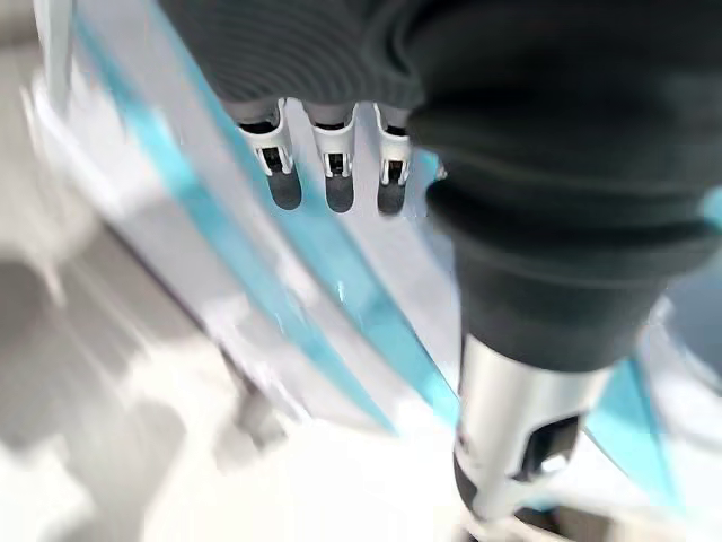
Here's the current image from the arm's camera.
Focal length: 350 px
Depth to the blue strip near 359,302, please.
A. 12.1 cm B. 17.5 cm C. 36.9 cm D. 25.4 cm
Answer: D
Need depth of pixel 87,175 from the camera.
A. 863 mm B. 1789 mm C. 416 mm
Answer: C
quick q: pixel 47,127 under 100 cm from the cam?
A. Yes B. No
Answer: A
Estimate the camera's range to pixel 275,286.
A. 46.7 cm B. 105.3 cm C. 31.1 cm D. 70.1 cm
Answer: C
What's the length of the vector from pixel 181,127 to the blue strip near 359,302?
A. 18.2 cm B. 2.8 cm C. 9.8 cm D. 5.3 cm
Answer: A
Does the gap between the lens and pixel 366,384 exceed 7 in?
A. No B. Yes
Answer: B
